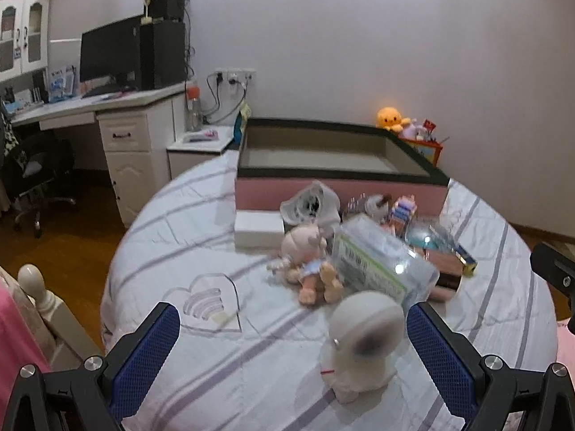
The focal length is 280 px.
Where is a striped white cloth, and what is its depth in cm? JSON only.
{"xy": [252, 378], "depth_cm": 16.1}
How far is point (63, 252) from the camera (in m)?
1.155
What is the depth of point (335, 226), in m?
0.277
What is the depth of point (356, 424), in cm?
13.6
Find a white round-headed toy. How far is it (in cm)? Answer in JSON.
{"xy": [363, 344], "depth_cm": 13.8}
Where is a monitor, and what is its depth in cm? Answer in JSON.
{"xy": [110, 52], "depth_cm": 114.1}
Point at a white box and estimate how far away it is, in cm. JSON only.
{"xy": [258, 228], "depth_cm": 26.9}
